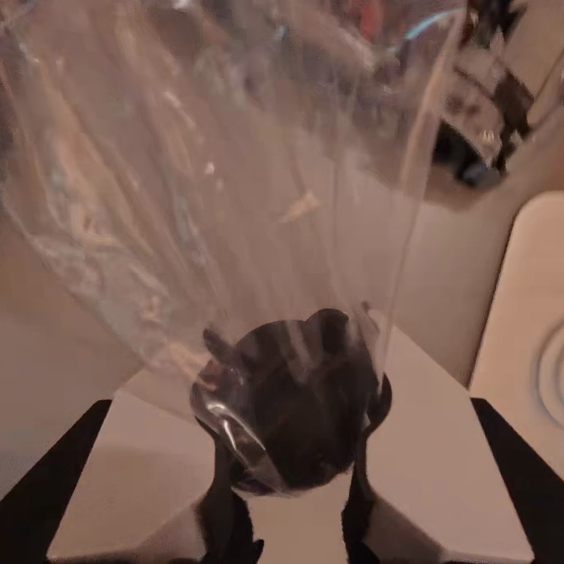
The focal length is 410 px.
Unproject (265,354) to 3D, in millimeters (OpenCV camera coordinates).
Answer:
(-2, 12, 61)

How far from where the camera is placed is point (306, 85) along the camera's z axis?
10.3 cm

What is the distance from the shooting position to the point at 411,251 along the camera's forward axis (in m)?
0.280

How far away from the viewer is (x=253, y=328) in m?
0.061

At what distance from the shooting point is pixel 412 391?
3.54 inches

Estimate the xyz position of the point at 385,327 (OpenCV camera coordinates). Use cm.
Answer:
(2.1, 1.0, 7.9)

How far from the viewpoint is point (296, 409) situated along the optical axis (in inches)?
2.41

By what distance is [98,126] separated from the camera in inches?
10.04

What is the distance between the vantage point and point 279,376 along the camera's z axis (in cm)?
6.1

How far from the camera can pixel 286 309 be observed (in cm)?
6.1

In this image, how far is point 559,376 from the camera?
266 mm
